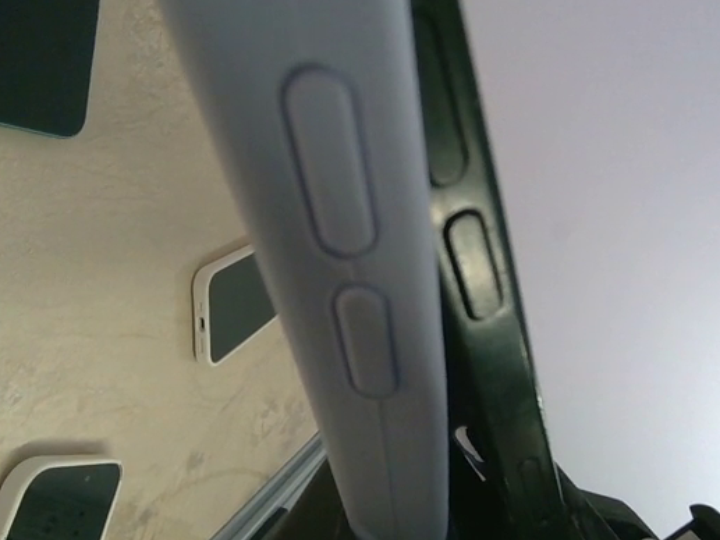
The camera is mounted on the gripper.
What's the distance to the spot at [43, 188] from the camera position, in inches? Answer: ~10.0 in
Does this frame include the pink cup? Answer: no
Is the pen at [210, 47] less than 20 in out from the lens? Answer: can't see any pen
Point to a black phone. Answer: [10, 29]
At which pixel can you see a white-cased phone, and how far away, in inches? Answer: [233, 304], 16.4 in
